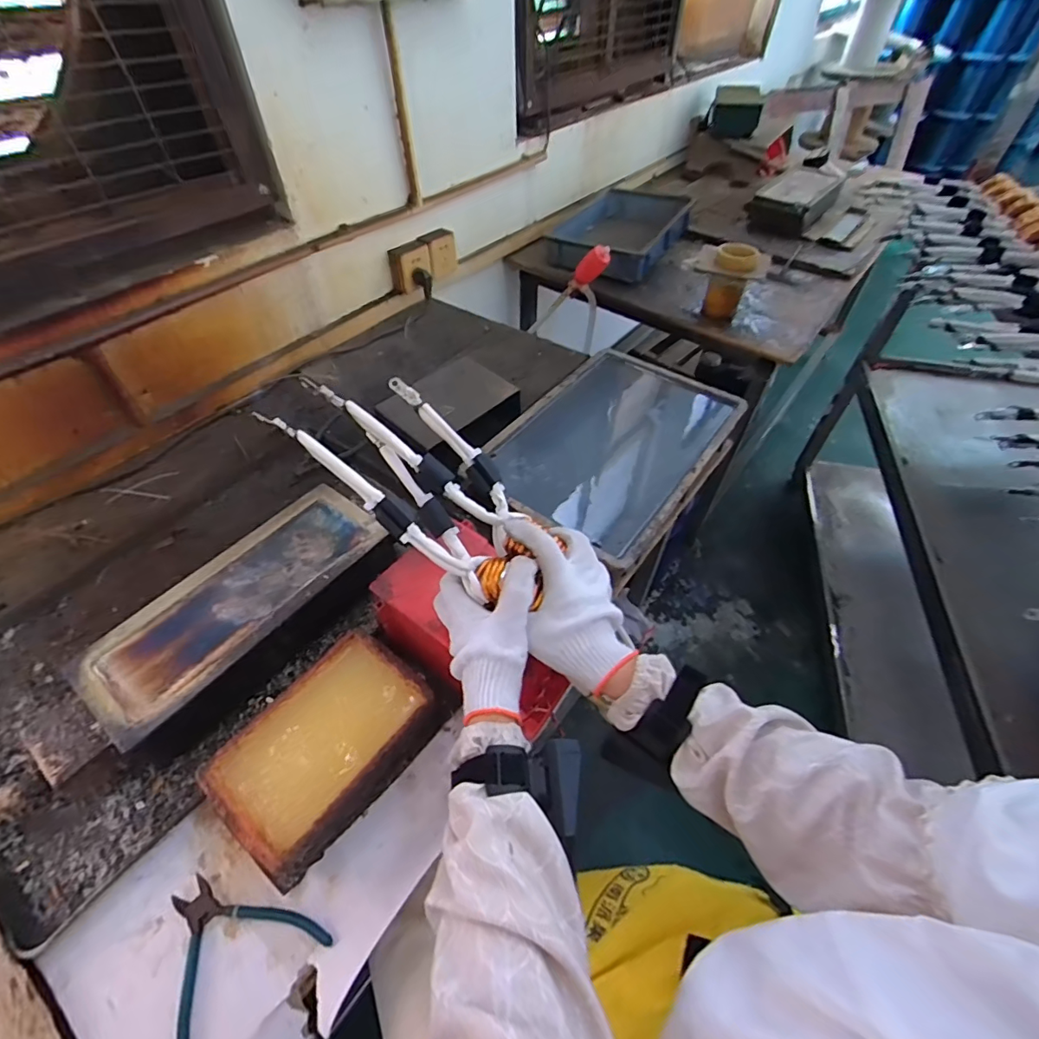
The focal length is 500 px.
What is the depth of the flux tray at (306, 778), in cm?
52.4
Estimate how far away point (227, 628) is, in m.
0.562
